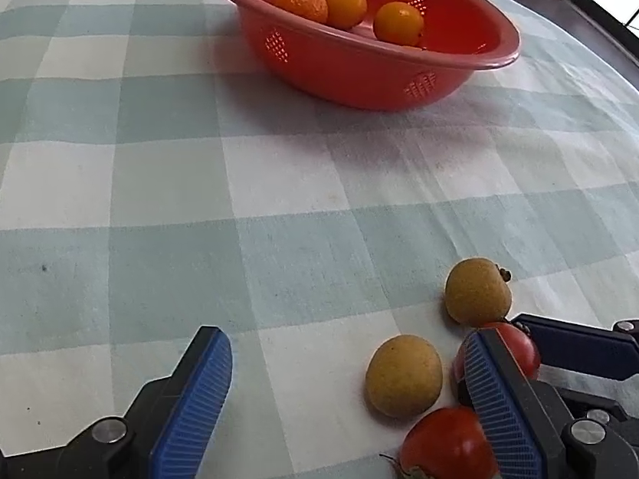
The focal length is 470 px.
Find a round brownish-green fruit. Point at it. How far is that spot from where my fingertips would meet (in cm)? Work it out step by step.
Where the fingertips would meet: pixel (345, 340), depth ≈ 13.1 cm
Round brownish-green fruit: pixel (406, 367), depth ≈ 14.6 cm
Ahead = object depth - fingertip depth = 14.6 - 13.1 = 1.5 cm
Right of the fingertips ≈ 1.9 cm
Down from the fingertips ≈ 1.3 cm
Straight-line distance = √(ahead² + right² + down²) = √(1.5² + 1.9² + 1.3²) = 2.7 cm
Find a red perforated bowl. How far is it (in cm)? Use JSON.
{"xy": [342, 66], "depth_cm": 22.4}
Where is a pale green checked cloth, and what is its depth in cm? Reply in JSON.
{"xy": [78, 177], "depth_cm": 18.8}
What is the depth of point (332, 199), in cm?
22.0
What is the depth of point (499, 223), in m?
0.236
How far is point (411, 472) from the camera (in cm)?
13.0
